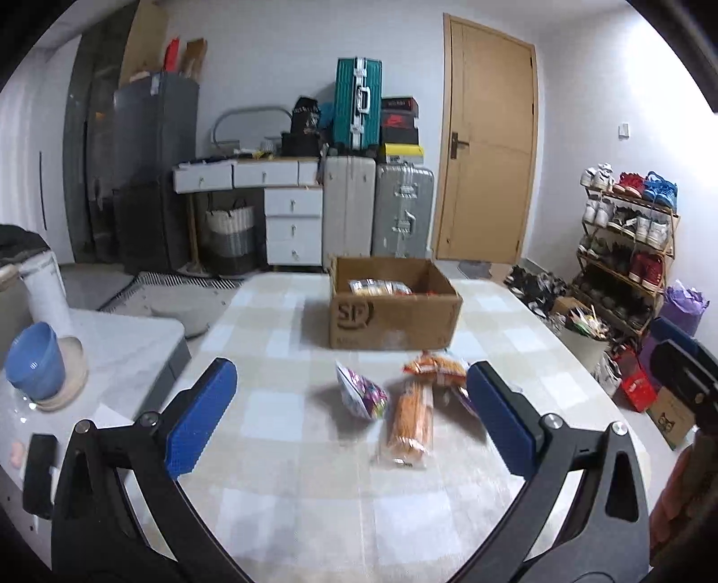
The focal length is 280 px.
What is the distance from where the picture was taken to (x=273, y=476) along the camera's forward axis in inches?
9.77

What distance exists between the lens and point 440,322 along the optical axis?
459 millimetres

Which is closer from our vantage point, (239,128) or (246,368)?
(246,368)

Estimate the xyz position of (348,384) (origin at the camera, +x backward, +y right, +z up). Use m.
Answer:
(-0.337, -0.003, -0.131)

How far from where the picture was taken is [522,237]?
2601 millimetres

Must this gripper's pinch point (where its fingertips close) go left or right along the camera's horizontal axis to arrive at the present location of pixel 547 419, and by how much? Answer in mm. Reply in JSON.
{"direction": "right", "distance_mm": 59}

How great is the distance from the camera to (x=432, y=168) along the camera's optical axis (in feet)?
7.391

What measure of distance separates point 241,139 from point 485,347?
231.6cm

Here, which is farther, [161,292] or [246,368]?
[161,292]

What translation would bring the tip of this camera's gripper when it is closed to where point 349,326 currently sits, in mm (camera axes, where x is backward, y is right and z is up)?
(-325, -3, -40)

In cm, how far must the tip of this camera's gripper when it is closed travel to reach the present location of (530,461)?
9.4

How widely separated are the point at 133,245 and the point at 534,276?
132.91 inches

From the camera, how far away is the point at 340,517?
0.209 meters

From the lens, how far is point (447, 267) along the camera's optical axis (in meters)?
2.431

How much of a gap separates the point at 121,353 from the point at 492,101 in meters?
3.119

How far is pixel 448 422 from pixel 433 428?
0.026 metres

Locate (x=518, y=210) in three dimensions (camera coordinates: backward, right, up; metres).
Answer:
(-2.481, 1.778, 0.753)

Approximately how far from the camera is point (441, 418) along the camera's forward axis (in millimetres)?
343

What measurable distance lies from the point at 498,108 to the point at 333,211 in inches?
78.36

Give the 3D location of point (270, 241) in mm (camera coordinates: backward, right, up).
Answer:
(-1876, -564, 278)

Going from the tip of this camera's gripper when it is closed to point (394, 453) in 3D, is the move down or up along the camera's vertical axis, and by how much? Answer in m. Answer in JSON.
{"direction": "down", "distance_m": 0.171}

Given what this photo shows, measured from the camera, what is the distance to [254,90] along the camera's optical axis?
1.820 meters

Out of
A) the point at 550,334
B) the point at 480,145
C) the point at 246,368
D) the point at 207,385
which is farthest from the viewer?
the point at 480,145

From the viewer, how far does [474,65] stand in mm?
1824

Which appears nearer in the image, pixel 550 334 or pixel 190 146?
pixel 550 334

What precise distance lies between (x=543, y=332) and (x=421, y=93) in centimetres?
226.0

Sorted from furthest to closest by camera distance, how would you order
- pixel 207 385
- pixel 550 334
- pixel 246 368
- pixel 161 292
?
pixel 161 292
pixel 550 334
pixel 246 368
pixel 207 385
